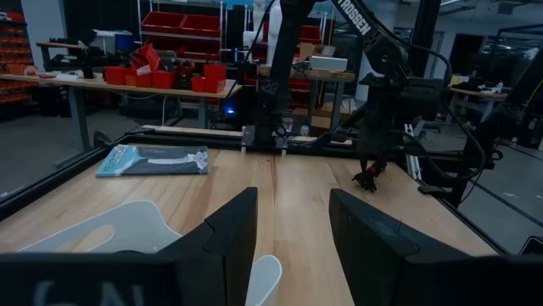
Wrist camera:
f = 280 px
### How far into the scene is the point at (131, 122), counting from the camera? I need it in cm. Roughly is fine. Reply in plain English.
The estimated depth of the point at (131, 122) from the camera is 329 cm.

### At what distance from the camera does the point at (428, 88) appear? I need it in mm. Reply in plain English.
From the lens, the point at (428, 88) is about 480 mm away.

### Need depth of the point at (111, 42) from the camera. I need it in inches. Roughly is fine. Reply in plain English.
From the lens, the point at (111, 42) is about 136 in away.

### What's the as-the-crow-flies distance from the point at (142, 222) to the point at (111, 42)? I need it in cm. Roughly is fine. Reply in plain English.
Straight-line distance, the point at (142, 222) to the point at (111, 42): 398 cm.

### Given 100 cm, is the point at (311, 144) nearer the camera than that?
Yes

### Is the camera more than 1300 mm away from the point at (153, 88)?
Yes

